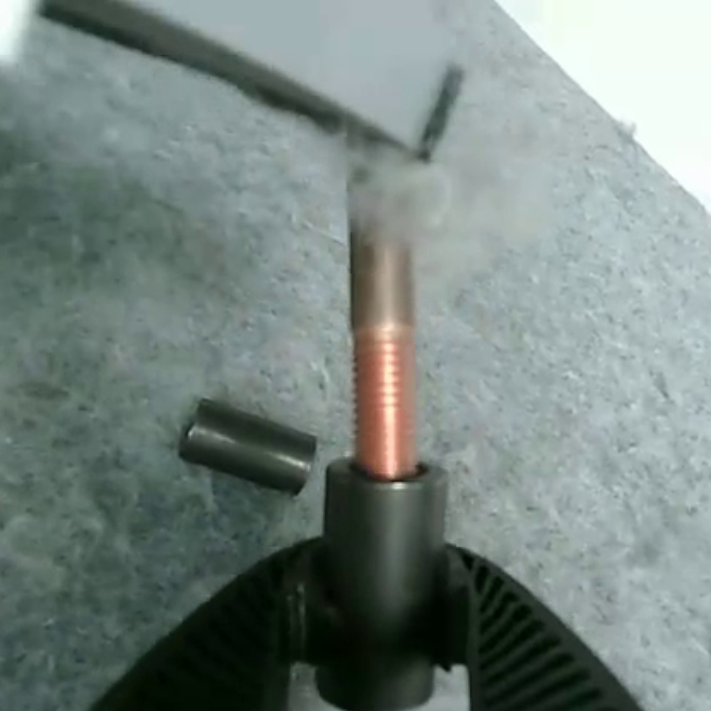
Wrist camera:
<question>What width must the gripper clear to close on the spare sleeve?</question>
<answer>1.7 cm</answer>
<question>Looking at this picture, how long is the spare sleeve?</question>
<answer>3.4 cm</answer>
